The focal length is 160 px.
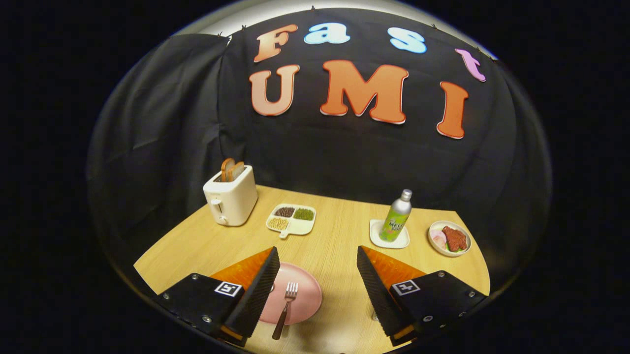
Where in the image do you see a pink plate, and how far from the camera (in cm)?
(305, 290), 28.9 cm

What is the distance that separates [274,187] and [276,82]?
0.659 meters

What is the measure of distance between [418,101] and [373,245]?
64.1 cm

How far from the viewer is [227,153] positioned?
0.847m

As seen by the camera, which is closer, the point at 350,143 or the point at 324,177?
the point at 350,143

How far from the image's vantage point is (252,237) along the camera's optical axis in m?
0.455

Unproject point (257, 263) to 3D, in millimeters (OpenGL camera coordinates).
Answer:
(-50, -74, -108)

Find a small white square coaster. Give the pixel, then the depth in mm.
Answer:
(393, 245), 433 mm

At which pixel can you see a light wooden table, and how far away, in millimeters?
[334, 246], 448 millimeters

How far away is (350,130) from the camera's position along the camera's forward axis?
0.624 meters

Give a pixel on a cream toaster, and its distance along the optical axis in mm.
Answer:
[231, 199], 436 mm

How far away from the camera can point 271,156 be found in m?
0.815

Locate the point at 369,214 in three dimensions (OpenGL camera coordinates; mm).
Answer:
(199, -141, -603)

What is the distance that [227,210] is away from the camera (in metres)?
0.444

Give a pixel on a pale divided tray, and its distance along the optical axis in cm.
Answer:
(291, 220), 53.3 cm

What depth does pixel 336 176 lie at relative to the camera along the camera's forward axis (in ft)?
2.464

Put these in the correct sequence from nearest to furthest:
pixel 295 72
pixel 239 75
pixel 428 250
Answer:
1. pixel 428 250
2. pixel 295 72
3. pixel 239 75

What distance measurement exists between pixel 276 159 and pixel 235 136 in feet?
1.021

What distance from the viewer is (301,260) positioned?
1.284 ft

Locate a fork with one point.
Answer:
(286, 309)

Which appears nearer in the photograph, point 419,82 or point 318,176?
point 419,82

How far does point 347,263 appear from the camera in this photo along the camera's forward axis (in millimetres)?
382

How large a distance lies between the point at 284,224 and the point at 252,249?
0.147 m
